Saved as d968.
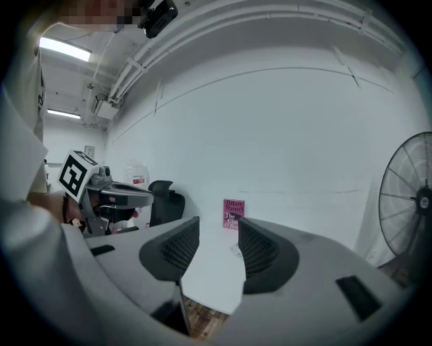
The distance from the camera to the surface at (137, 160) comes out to 1.420 m.
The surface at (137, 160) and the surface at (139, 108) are 1.080 m apart.
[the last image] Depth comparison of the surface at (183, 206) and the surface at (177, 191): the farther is the surface at (177, 191).
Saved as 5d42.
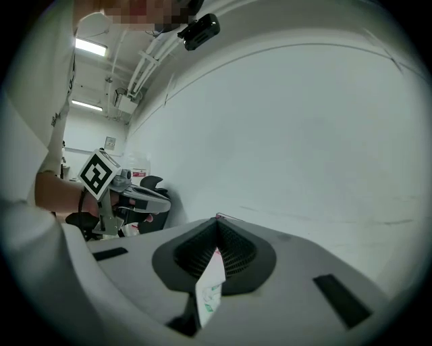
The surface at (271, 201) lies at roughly 0.409 m from the camera.
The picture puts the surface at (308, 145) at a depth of 0.338 m.
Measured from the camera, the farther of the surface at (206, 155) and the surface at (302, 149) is the surface at (206, 155).
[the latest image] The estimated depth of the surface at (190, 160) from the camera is 0.736 m.
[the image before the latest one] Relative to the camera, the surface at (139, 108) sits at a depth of 1.530 m.
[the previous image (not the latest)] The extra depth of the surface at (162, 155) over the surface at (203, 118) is 0.238 m.
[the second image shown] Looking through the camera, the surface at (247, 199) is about 0.474 m away.
